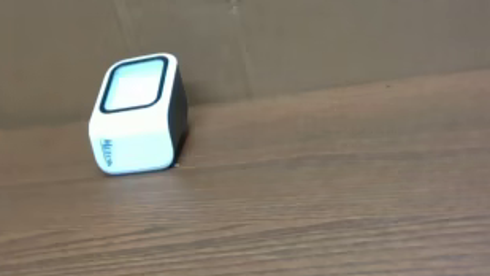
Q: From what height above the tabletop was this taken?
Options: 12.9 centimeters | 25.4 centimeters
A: 25.4 centimeters
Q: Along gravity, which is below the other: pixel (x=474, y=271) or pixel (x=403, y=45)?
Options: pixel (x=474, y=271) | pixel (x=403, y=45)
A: pixel (x=474, y=271)
